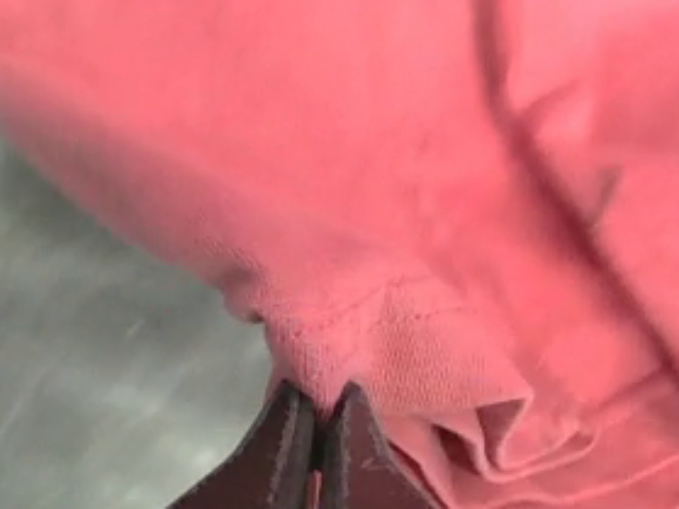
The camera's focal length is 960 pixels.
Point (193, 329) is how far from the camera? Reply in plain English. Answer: 10.6 in or so.
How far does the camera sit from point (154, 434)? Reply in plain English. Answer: 10.8 in, roughly.
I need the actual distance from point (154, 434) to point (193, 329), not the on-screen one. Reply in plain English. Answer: Looks like 1.3 in.
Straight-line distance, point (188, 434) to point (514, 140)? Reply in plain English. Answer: It's about 5.1 in.
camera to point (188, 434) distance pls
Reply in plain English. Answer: Roughly 11.0 in.
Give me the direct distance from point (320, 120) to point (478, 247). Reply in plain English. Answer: Roughly 2.3 in.
